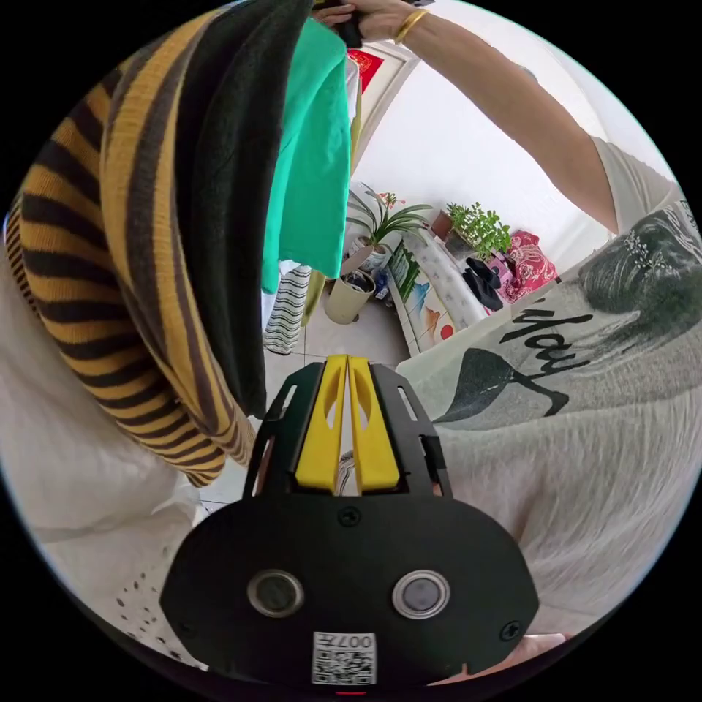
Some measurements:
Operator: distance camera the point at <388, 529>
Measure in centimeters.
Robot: 4.3
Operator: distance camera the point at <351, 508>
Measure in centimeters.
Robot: 4.8
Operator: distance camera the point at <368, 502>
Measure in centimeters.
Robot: 4.9
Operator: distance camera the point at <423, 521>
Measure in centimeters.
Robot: 4.4
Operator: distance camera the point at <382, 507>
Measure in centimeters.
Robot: 4.8
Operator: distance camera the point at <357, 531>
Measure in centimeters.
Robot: 4.2
